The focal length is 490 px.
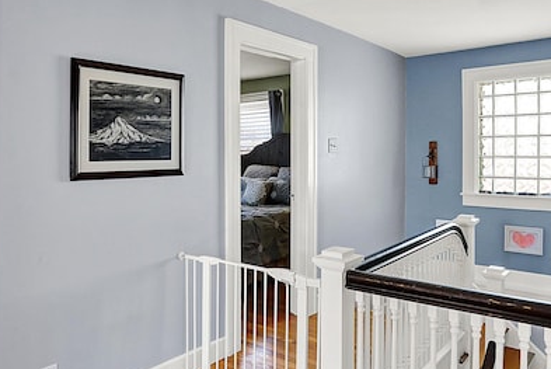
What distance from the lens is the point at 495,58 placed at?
467 cm

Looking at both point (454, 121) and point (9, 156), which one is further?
point (454, 121)

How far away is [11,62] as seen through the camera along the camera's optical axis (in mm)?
2084

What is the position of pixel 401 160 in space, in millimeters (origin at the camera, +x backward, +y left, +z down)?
(-5253, -1350, -260)

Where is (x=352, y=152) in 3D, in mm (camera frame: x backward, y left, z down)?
(-4418, -695, -295)

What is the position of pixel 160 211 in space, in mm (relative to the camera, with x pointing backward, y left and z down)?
(-2737, 640, 145)

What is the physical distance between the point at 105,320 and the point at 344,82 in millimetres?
2766

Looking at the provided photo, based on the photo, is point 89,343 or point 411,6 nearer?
point 89,343

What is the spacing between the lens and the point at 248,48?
3287mm

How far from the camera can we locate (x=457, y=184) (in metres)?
5.00

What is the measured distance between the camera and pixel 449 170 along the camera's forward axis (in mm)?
5047

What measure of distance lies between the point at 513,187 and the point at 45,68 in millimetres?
4215

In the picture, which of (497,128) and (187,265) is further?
(497,128)

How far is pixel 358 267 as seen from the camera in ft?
6.75

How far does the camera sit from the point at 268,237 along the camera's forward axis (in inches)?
175

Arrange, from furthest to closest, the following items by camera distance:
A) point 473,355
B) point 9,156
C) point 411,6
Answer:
point 411,6
point 9,156
point 473,355

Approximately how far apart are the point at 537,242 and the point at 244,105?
3839 millimetres

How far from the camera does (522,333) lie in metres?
1.58

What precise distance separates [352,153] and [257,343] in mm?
1868

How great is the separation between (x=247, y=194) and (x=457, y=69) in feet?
8.34

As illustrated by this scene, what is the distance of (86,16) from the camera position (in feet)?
7.65

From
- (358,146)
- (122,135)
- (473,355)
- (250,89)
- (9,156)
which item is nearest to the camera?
(473,355)

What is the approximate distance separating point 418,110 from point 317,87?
1.77 meters
